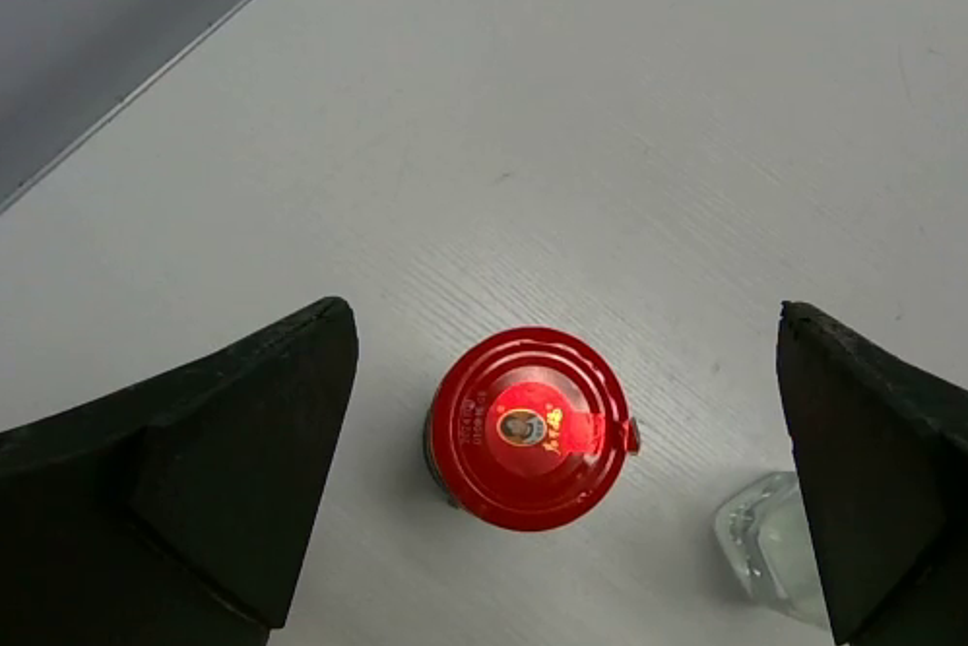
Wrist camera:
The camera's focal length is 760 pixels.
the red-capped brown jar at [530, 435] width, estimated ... 6 centimeters
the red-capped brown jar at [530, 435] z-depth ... 25 centimeters
